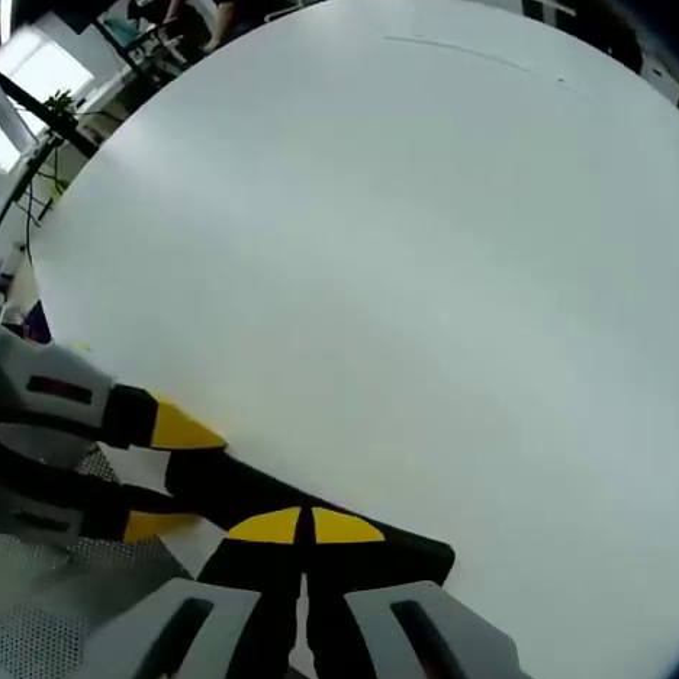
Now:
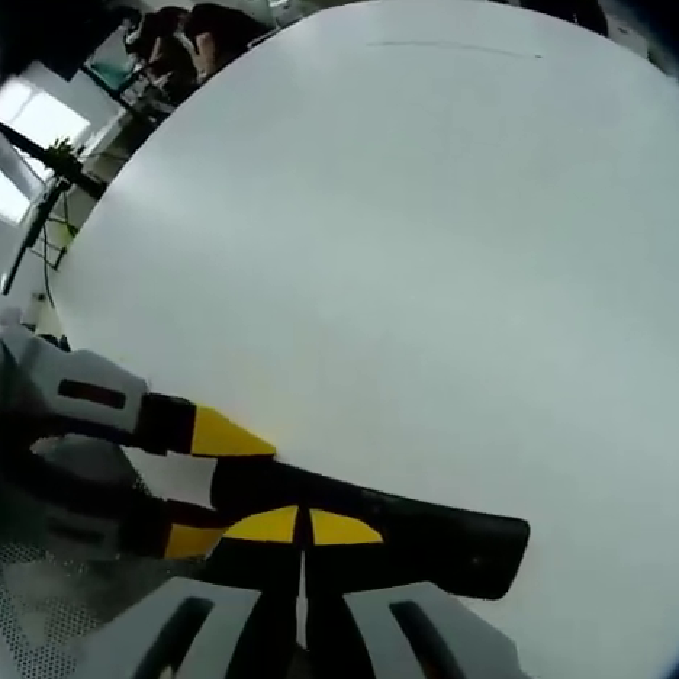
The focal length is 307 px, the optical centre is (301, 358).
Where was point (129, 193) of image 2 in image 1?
[122, 157]
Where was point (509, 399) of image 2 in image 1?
[458, 426]
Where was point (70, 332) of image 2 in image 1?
[45, 298]
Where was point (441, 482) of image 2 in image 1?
[381, 494]
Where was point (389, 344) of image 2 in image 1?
[348, 355]
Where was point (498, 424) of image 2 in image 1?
[442, 448]
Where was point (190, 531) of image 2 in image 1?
[147, 517]
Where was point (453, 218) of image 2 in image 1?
[434, 235]
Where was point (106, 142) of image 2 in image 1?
[106, 99]
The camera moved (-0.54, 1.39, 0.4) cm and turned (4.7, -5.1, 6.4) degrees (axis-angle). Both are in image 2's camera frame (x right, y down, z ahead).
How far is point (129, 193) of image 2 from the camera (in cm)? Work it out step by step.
Match in image 1: (122, 157)
Lens distortion: too large to triangulate
Depth by eye: about 37.1 cm
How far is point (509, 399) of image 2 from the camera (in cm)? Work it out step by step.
Match in image 1: (458, 426)
Lens distortion: too large to triangulate
Depth by eye: about 11.0 cm
